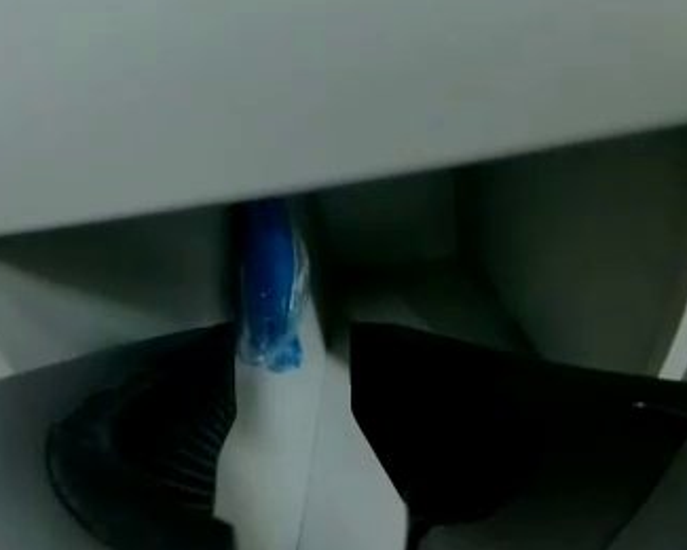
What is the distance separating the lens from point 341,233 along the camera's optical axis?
48.8 centimetres

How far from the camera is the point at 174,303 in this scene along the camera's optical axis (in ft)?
0.344

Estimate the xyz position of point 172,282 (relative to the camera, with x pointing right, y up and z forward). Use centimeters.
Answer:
(-5.9, -0.5, 10.4)

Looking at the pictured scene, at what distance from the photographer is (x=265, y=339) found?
0.506 feet

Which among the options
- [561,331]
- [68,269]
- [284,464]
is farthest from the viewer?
[561,331]

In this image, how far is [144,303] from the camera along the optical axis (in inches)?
3.48

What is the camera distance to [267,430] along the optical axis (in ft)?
0.600

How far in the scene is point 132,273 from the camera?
0.082m

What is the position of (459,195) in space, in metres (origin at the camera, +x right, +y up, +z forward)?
(0.170, 0.107, 0.445)

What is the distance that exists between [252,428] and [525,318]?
28.6 centimetres

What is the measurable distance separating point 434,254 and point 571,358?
0.947 ft

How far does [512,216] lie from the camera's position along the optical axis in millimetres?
313

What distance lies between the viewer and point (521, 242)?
30.3 cm

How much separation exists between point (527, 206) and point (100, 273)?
1.023 feet

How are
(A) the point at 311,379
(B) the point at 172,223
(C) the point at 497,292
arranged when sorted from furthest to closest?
(C) the point at 497,292 > (A) the point at 311,379 > (B) the point at 172,223

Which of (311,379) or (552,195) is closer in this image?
(552,195)

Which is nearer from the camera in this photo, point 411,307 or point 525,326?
point 525,326

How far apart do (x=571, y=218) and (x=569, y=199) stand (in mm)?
13

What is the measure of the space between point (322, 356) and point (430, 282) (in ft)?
0.644

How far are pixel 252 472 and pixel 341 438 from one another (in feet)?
0.478

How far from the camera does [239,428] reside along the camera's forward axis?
14.9cm

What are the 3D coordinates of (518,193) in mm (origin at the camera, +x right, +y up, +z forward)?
(170, 69, 287)

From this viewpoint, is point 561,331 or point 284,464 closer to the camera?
point 284,464
